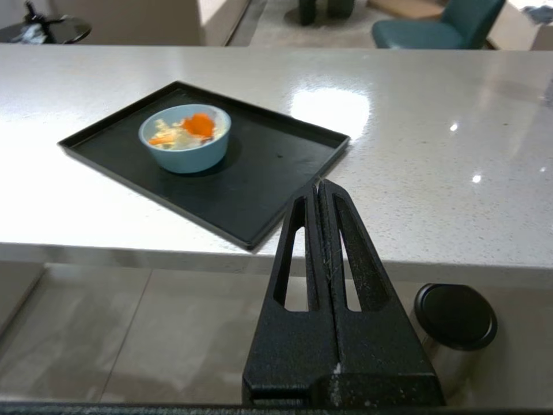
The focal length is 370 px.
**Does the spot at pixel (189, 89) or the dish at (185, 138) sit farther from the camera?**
the spot at pixel (189, 89)

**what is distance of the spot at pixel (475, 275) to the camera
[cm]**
38.0 centimeters

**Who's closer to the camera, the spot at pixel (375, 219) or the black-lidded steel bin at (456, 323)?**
the spot at pixel (375, 219)

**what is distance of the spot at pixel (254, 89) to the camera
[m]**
0.618 meters

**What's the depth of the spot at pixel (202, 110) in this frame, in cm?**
51.3 centimeters

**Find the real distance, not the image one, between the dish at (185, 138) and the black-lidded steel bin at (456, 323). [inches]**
31.1 inches

